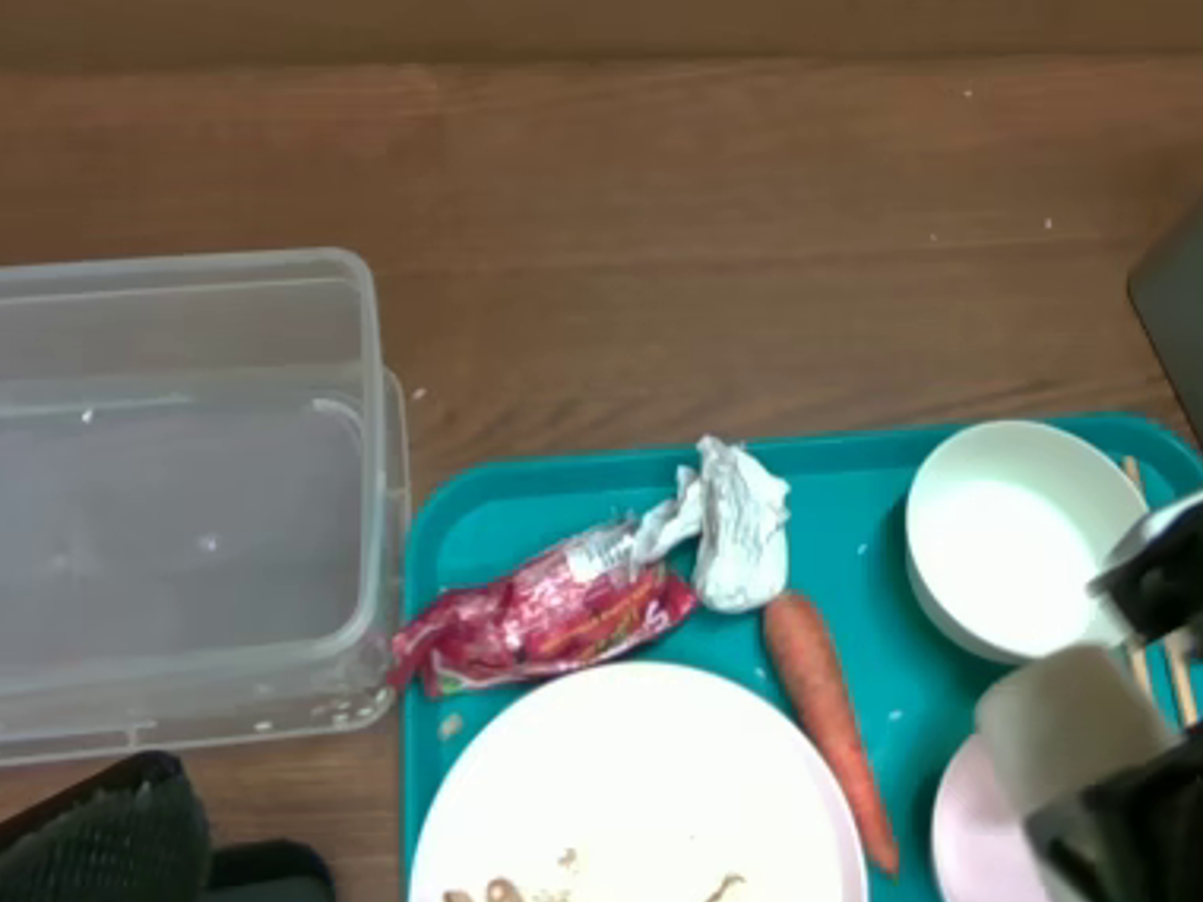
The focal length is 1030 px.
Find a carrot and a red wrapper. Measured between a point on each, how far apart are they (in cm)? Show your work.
Carrot: at (793, 621), depth ~ 47.0 cm
Red wrapper: at (523, 628), depth ~ 46.3 cm
Difference in the image plane ~ 12.2 cm
Depth difference = 47.0 - 46.3 = 0.7 cm
Straight-line distance = sqrt(difference in the image plane**2 + depth difference**2) = sqrt(12.2**2 + 0.7**2) = 12.2 cm
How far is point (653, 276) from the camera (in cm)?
58.8
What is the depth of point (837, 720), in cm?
45.4
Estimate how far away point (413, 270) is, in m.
0.577
